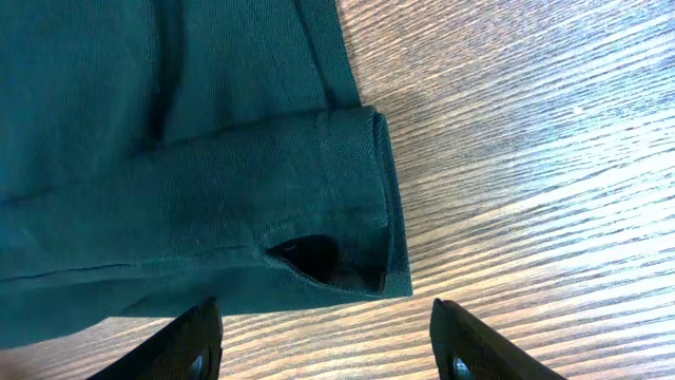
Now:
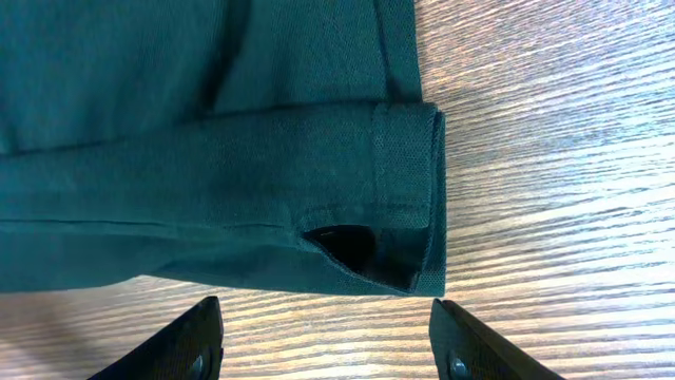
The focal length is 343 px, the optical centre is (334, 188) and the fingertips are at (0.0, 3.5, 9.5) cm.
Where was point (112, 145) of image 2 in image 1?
[64, 189]
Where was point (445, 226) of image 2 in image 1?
[403, 226]
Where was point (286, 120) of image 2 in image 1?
[233, 141]
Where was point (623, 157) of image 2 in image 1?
[580, 149]
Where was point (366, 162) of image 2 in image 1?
[317, 170]
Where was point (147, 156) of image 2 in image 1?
[101, 196]
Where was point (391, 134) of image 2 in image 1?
[335, 139]
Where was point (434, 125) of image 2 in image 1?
[373, 124]
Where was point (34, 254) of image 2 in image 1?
out of view
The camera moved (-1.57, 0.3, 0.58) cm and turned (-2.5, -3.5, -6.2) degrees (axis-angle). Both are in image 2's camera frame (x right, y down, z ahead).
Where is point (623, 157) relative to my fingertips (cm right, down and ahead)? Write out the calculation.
Match in image 1: (580, 149)
Lens distortion: small
Corrected for the turn = (580, 149) rotated by (2.5, 3.5, 6.2) degrees = (618, 161)
Disparity in x = 618 − 623 = -5 px, too small to triangulate
Depth by eye ≈ 11.4 cm
Right of the camera ≈ 9.8 cm
Down from the camera ≈ -1.0 cm
Offset = (right, down, depth) − fingertips = (9.8, -1.0, 11.4) − (0.0, 3.5, 9.5) = (9.8, -4.5, 1.9) cm
Between the fingers? no
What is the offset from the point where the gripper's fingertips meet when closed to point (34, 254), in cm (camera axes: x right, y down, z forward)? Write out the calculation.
Match in image 1: out of view, so can't triangulate
Depth by eye ≈ 20.2 cm
Right of the camera ≈ -17.9 cm
Down from the camera ≈ 3.9 cm
Offset = (right, down, depth) − fingertips = (-17.9, 3.9, 20.2) − (0.0, 3.5, 9.5) = (-17.9, 0.4, 10.7) cm
Between the fingers? no
